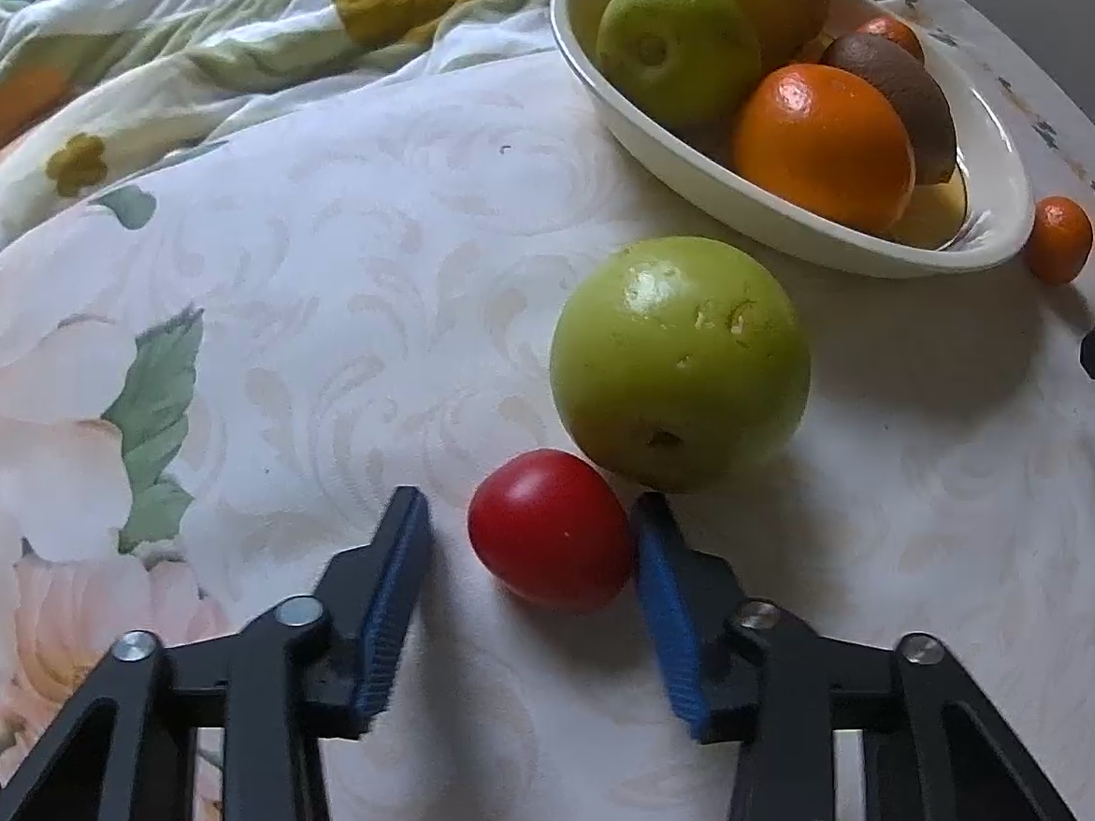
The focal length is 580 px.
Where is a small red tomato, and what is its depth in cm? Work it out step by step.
Location: (547, 522)
Edges: (503, 584), (605, 481)
Size in the image = sqrt((605 - 503)**2 + (584 - 481)**2) = 145 px
Real size ~ 2.8 cm
Distance from the camera = focal length * real size / size in the image = 580 * 2.8 / 145 = 11.2 cm
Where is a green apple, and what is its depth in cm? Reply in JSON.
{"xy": [677, 349], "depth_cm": 9.7}
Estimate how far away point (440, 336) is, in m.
0.15
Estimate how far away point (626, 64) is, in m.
0.15
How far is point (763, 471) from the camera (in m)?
0.13
